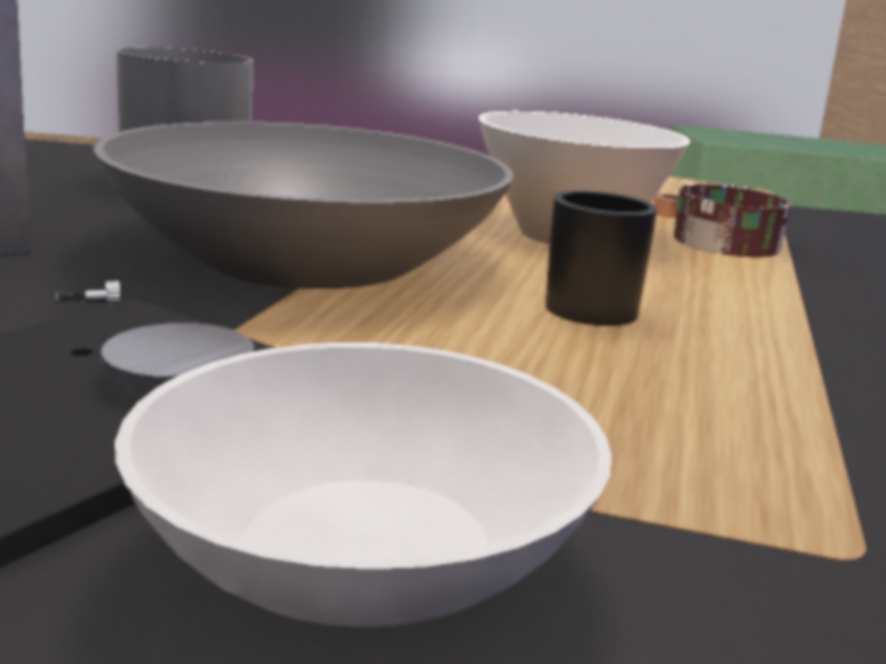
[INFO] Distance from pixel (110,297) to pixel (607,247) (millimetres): 217
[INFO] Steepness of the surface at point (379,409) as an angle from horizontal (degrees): 53
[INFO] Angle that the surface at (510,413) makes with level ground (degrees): 61
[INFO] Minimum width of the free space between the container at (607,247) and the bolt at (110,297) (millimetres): 193
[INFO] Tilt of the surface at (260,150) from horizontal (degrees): 56
